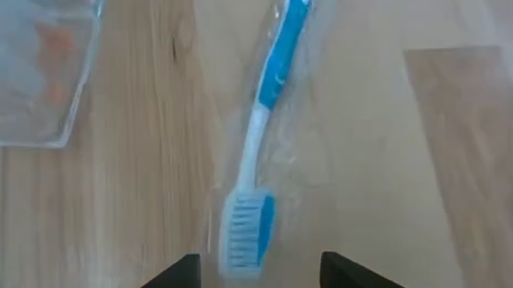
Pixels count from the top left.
Euclidean distance, fingertips → the toothbrush? Tell me briefly. -> Looks like 1 inch.
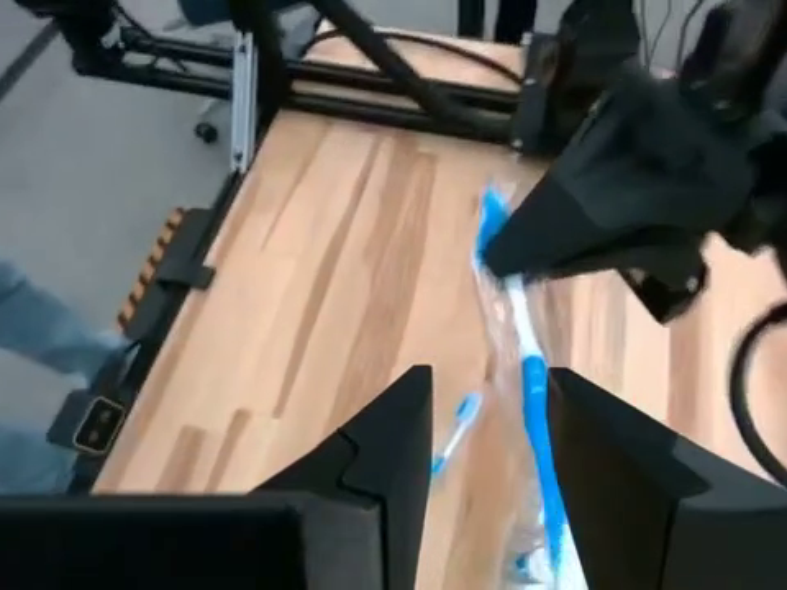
Euclidean distance, fingertips → the toothbrush at 466,412? Tell me briefly. -> Looks like 16 inches.
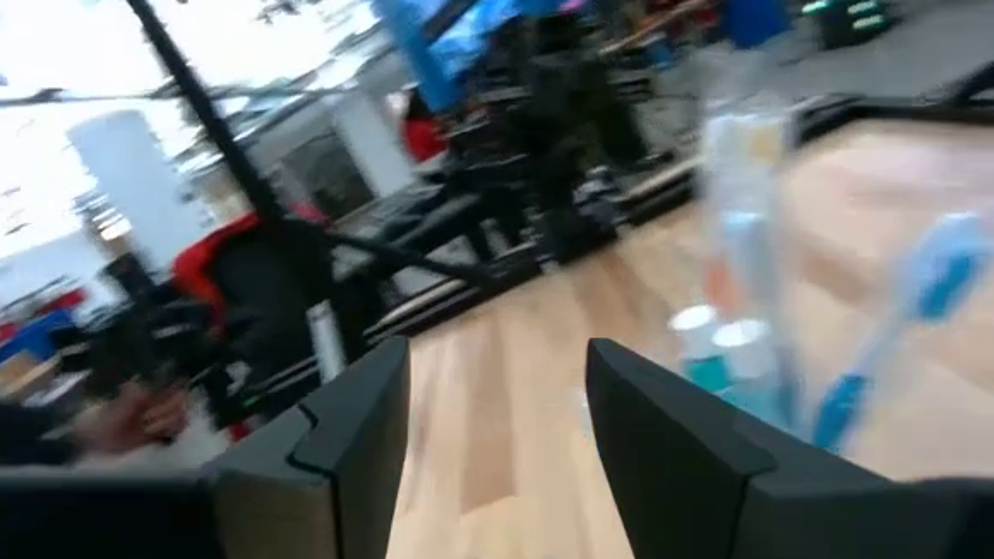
Euclidean distance, fingertips → the toothbrush at 943,268? Tell me briefly. -> Looks like 5 inches.
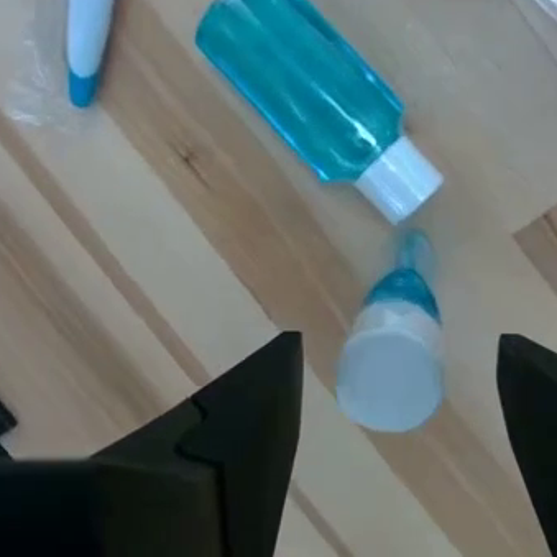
Euclidean distance, fingertips → the white cap at 400,181? Tell me briefly. -> Looks like 3 inches.
